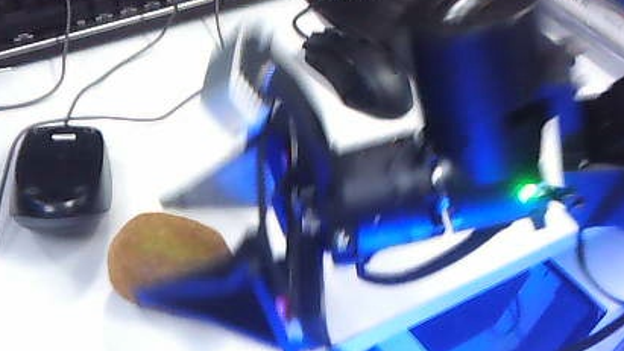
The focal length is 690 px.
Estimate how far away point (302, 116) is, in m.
0.32
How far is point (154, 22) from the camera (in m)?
0.61
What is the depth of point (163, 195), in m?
0.47
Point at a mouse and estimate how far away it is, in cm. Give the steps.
Position in the image: (61, 175)
Edge pixels: (14, 179), (110, 179)
Apparent size = 110 - 14 = 96 px
Physical size ≈ 5.5 cm
Depth = focal length × physical size / apparent size = 690 × 5.5 / 96 = 39.5 cm
